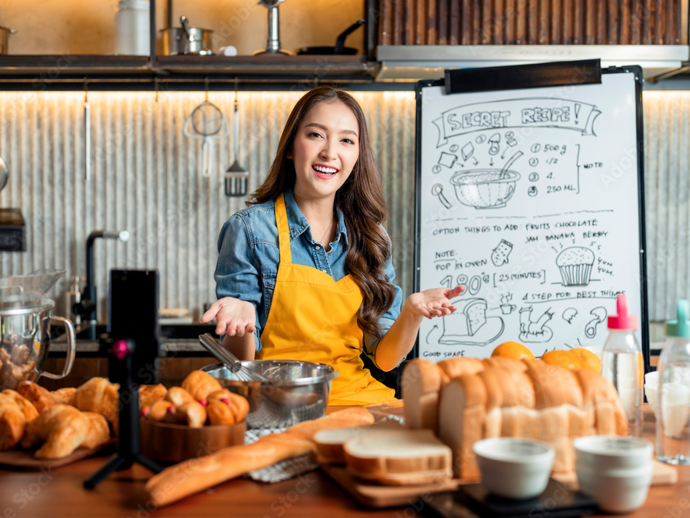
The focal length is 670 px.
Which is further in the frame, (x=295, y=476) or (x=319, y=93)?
(x=319, y=93)

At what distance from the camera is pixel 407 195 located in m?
3.38

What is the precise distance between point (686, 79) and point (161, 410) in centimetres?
313

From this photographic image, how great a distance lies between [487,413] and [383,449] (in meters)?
0.16

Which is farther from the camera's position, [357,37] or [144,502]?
[357,37]

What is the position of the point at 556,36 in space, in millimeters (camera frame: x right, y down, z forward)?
(927, -972, 2944)

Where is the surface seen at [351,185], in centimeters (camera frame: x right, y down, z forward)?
(2, -22, 205)

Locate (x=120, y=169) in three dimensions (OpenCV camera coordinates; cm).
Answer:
(-114, -45, 337)

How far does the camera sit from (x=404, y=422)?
1.17 m

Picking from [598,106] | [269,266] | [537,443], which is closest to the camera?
[537,443]

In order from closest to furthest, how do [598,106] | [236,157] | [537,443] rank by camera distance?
[537,443] → [598,106] → [236,157]

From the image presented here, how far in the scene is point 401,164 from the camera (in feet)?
11.1

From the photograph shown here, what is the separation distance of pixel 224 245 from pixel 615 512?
1.29 meters

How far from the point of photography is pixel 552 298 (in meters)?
2.55

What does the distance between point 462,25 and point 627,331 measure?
6.98ft

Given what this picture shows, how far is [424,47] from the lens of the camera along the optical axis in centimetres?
289

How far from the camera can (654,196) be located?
11.0ft

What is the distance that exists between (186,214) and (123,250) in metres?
0.37

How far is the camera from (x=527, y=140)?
264 centimetres

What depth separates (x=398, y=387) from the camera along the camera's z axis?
239cm

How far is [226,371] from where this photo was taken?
1393 millimetres

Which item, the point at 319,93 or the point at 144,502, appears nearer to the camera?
the point at 144,502

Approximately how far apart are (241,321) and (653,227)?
269 cm
